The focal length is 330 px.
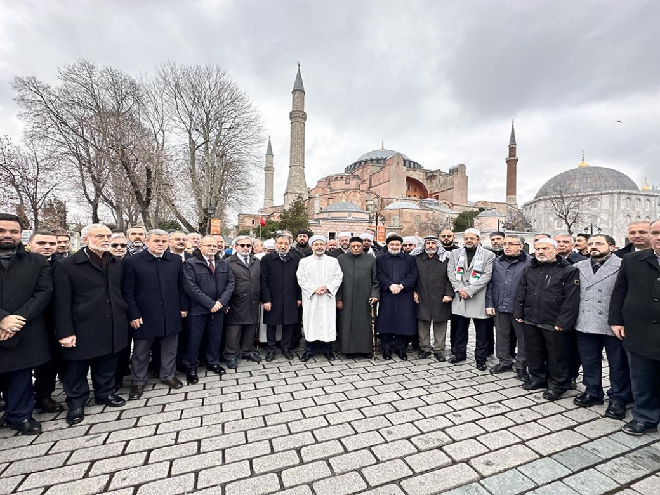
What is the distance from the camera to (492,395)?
3987 millimetres

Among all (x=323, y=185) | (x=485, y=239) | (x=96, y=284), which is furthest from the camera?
(x=323, y=185)

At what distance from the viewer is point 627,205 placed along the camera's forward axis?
56253 mm

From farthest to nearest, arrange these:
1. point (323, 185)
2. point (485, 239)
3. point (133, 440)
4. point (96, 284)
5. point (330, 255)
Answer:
point (323, 185)
point (485, 239)
point (330, 255)
point (96, 284)
point (133, 440)

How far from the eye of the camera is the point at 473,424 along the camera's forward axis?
128 inches

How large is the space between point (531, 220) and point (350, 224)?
3965cm

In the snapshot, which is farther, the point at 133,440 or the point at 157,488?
the point at 133,440

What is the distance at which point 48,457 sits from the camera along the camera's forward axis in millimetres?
2709

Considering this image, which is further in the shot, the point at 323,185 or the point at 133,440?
the point at 323,185

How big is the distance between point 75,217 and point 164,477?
117 ft

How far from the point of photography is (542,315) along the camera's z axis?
399 cm

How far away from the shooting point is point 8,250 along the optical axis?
10.0 feet

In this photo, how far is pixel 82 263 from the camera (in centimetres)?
349

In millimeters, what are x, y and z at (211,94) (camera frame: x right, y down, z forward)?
(-7356, -9523, 20212)

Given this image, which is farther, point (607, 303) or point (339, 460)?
point (607, 303)

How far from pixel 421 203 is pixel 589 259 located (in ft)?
183

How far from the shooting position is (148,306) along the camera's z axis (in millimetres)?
4066

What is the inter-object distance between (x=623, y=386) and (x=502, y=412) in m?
1.37

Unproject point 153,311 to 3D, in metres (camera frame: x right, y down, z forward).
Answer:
(-2.21, 0.80, 4.08)

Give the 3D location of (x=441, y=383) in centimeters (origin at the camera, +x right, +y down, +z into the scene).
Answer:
(148, 181, 434)

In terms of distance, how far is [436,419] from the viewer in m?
3.36

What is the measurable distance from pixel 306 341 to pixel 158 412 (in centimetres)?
239

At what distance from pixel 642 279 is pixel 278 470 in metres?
3.74
